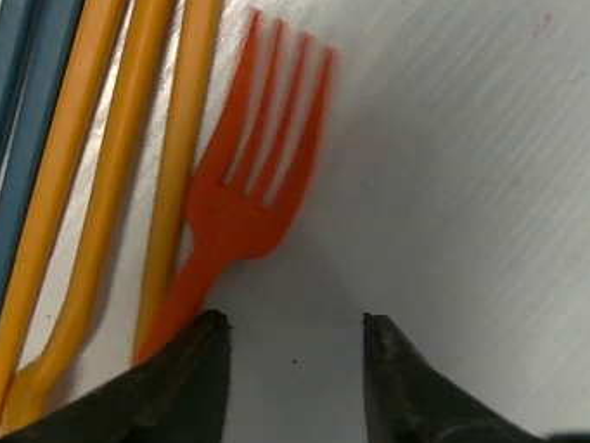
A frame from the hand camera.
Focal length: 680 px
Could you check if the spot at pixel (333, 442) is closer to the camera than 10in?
yep
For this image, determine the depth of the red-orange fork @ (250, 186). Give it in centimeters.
14.2cm
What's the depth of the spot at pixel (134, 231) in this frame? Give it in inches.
5.7in
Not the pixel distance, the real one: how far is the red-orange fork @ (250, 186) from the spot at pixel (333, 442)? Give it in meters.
0.064m
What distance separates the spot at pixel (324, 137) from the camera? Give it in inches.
5.5in
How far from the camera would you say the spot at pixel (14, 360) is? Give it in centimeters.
14.9cm
